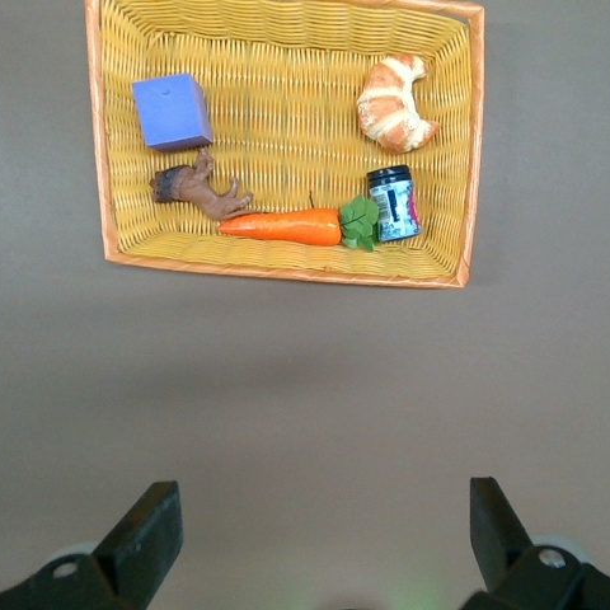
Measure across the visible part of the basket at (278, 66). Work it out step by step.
Real size ≈ 39.5 cm
Opposite edges: (95, 143), (481, 143)
Size in pixels = 481 − 95 = 386 px
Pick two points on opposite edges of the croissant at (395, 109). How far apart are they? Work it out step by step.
Real size ≈ 9.6 cm
Opposite edges: (384, 60), (406, 152)
Size in pixels = √((406 − 384)² + (152 − 60)²) = 95 px
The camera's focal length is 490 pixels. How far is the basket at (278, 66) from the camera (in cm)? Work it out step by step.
Depth = focal length × real size / size in pixels = 490 × 39.5 / 386 = 50.1 cm
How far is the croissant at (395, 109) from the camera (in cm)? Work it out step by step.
Depth = focal length × real size / size in pixels = 490 × 9.6 / 95 = 49.5 cm
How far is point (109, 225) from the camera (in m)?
0.512
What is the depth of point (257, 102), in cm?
55.7
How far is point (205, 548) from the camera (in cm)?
64.7
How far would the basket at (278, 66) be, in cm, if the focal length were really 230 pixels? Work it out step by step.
Depth = focal length × real size / size in pixels = 230 × 39.5 / 386 = 23.5 cm
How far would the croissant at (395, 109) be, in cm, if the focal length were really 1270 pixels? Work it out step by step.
Depth = focal length × real size / size in pixels = 1270 × 9.6 / 95 = 128.3 cm
